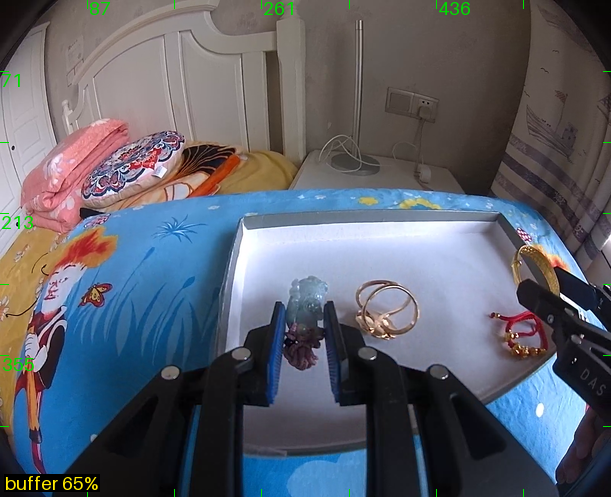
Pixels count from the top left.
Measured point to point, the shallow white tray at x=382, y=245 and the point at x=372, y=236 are 1.2 centimeters apart.
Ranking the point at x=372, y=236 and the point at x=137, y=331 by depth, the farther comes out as the point at x=372, y=236.
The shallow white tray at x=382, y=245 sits 19.8 centimeters from the camera.
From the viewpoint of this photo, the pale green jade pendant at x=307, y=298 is 12.0 centimeters away.
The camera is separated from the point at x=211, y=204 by 24.7 centimeters.
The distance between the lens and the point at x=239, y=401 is 5.5 centimeters.
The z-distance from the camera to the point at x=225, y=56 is 52.9 centimeters.
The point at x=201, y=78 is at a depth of 58.9 centimeters.
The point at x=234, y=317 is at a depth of 14.4 centimeters.
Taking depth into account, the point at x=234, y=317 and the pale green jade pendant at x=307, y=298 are 5.6 centimeters apart.
